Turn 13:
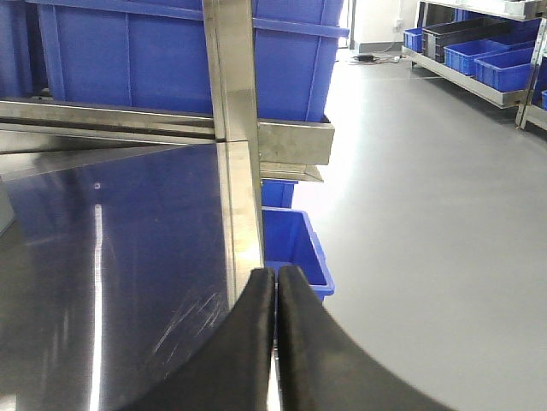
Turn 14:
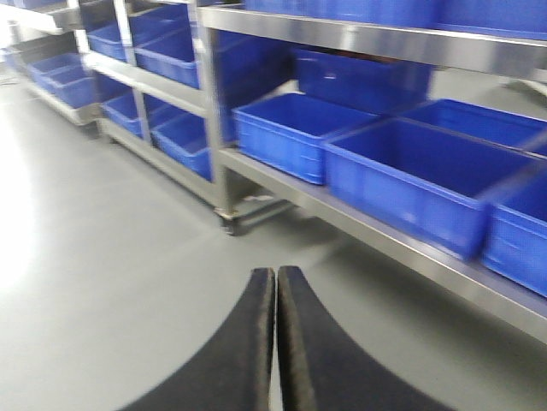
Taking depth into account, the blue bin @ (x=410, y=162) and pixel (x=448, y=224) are 46.6 centimeters apart.
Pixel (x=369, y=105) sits 150.8 centimeters from the camera.
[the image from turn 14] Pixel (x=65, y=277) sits 138.5 centimeters from the camera.
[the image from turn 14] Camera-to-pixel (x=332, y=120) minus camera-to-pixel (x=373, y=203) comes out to 23.7 centimeters.
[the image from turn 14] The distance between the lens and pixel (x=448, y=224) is 99.1 centimeters.
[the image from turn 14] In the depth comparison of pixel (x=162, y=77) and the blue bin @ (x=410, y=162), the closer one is the blue bin @ (x=410, y=162).
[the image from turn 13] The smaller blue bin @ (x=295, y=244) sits 125.4 centimeters from the camera.
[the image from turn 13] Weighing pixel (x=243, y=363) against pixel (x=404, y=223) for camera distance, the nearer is pixel (x=243, y=363).
